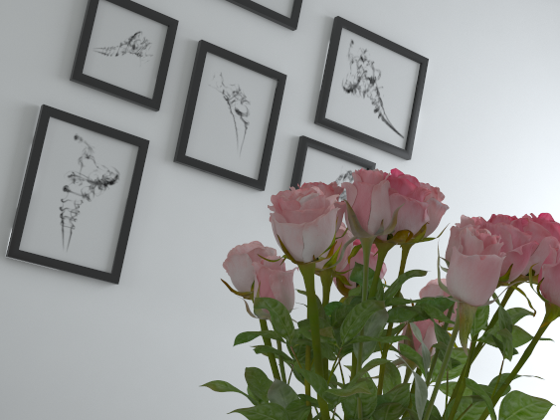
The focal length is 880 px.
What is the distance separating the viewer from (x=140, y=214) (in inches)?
71.9

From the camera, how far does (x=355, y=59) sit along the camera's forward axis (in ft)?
7.08

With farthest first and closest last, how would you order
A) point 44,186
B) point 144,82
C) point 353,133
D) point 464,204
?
point 464,204 > point 353,133 > point 144,82 > point 44,186

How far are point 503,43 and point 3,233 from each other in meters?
1.47

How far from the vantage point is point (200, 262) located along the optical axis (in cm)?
189

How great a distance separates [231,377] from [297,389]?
0.59 feet

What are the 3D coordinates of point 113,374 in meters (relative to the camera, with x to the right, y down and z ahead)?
(-0.34, 0.33, 1.76)

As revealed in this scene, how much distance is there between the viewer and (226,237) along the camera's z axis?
1.93 meters

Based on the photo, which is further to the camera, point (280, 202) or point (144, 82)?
point (144, 82)

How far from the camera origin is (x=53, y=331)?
1.70 meters

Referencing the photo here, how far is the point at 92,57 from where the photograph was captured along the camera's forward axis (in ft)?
5.87

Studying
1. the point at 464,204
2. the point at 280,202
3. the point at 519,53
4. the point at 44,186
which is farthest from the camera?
the point at 519,53

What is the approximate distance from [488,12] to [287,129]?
2.45 feet

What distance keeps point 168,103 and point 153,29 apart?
0.15m

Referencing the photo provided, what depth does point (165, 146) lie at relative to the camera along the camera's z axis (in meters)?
1.87

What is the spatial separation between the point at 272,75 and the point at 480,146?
26.5 inches

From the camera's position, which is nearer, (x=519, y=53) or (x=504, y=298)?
(x=504, y=298)

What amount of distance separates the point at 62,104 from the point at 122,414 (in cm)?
64

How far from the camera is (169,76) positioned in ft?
6.21

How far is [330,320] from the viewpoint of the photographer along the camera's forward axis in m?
0.80

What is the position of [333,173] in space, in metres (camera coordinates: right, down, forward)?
(0.13, -0.08, 2.09)

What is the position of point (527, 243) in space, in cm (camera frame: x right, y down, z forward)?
(22, 3, 81)
